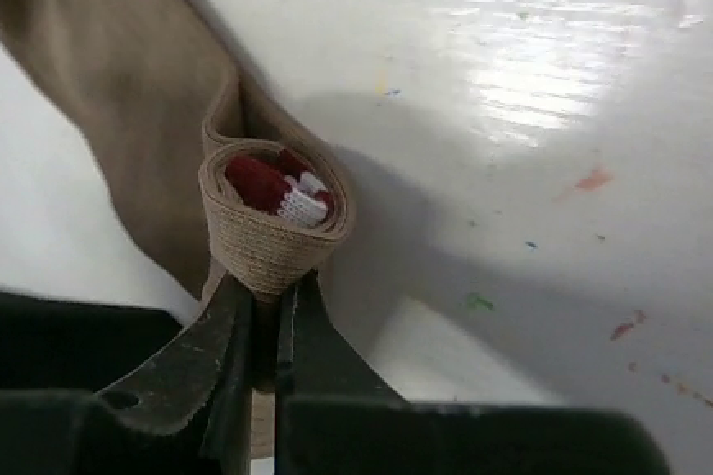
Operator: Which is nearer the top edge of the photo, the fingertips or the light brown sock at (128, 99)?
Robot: The light brown sock at (128, 99) is nearer the top of the photo than the fingertips.
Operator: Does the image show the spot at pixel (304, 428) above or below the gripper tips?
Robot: The spot at pixel (304, 428) appears below the gripper tips in the image.
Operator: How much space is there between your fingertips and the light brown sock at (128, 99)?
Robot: It measures 8.9 centimeters.
